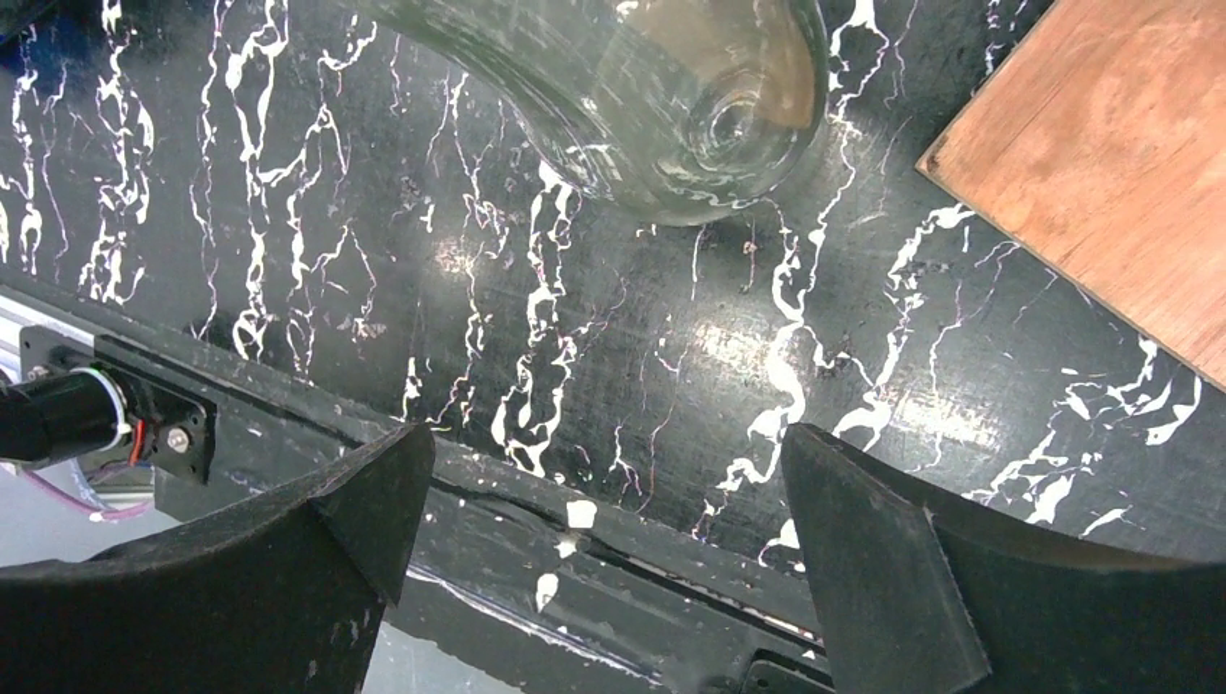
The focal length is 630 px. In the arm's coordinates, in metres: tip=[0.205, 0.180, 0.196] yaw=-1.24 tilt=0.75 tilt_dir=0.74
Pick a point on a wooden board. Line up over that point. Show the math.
Wooden board: pixel (1079, 152)
Going straight down, the gripper lands at: (732, 323)
Error right in the image ≈ 0.138 m
Error up in the image ≈ 0.076 m
Image right, in the arm's axes = (cos(yaw), sin(yaw)) = (cos(-1.24), sin(-1.24)) = (0.325, -0.946)
Image up, in the arm's axes = (-sin(yaw), cos(yaw)) = (0.946, 0.325)
Move = error right × image right + error up × image up = 0.138 × (0.325, -0.946) + 0.076 × (0.946, 0.325) = (0.117, -0.106) m
Goal = tip + move = (0.205, 0.180) + (0.117, -0.106) = (0.322, 0.074) m
Length of the move = √(0.117² + (-0.106)²) = 0.158 m
Lined up before the move (within 0.02 m)? 0.158 ≥ 0.02, so no
